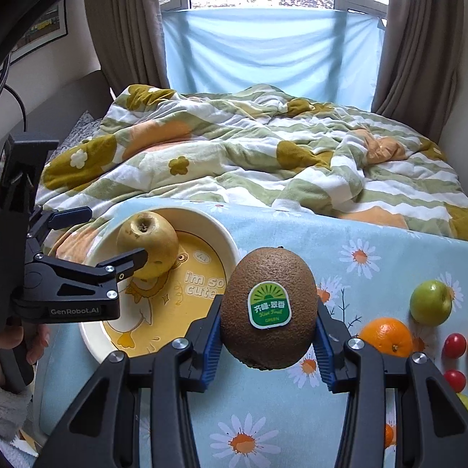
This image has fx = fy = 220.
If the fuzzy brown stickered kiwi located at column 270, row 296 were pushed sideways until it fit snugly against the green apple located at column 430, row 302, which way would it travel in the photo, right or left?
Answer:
right
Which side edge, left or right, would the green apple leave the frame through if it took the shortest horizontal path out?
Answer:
right
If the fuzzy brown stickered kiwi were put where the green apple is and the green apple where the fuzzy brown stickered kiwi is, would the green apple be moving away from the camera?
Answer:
no
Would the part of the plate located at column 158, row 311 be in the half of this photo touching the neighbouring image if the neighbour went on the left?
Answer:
yes
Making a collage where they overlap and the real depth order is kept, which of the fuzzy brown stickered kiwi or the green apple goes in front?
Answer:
the fuzzy brown stickered kiwi
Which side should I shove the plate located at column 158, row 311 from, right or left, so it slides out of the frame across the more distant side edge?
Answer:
left
